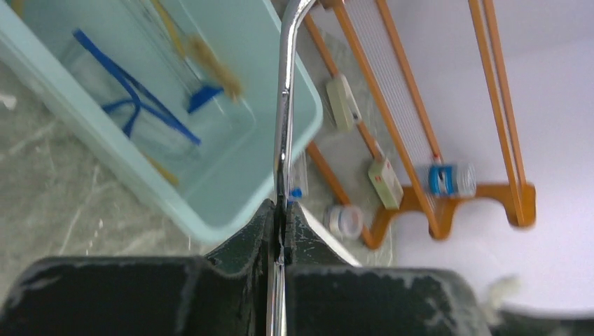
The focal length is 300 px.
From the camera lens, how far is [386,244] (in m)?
0.765

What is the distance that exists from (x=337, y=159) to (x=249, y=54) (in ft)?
1.071

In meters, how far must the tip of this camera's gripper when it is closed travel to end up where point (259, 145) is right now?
0.224

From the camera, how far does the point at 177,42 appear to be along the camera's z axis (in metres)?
0.363

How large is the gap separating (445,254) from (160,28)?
790 millimetres

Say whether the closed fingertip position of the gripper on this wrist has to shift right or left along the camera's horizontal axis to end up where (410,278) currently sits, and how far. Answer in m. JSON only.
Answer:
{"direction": "right", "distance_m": 0.019}

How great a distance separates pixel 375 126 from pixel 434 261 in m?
0.391

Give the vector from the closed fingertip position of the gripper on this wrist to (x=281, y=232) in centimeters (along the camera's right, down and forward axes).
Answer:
(0.1, 0.4, -4.4)

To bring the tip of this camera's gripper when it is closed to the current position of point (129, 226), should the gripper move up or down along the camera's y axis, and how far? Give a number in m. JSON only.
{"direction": "down", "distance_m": 0.044}

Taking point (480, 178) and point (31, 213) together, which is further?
point (480, 178)

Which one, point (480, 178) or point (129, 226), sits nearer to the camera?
point (129, 226)

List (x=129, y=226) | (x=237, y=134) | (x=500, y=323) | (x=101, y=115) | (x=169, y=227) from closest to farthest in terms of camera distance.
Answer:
1. (x=101, y=115)
2. (x=500, y=323)
3. (x=129, y=226)
4. (x=169, y=227)
5. (x=237, y=134)

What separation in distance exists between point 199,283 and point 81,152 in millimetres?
336

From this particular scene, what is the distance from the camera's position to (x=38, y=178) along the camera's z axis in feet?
0.899

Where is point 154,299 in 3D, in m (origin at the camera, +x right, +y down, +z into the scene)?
(-0.015, 0.014, 0.031)

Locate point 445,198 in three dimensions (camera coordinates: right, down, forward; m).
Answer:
(0.311, 0.059, 0.625)

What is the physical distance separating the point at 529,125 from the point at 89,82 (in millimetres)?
830

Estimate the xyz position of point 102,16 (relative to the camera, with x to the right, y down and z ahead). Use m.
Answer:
(-0.205, -0.162, 0.316)

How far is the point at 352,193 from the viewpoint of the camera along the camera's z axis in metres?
0.654

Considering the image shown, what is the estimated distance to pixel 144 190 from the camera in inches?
8.38

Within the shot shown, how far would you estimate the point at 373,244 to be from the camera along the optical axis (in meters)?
0.664

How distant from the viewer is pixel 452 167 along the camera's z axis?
562mm

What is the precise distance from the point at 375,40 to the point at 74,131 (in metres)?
0.411

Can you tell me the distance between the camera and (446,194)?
0.574 metres

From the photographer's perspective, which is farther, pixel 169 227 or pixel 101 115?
pixel 169 227

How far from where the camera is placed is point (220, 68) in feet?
1.219

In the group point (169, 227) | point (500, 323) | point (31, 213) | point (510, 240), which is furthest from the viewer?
point (510, 240)
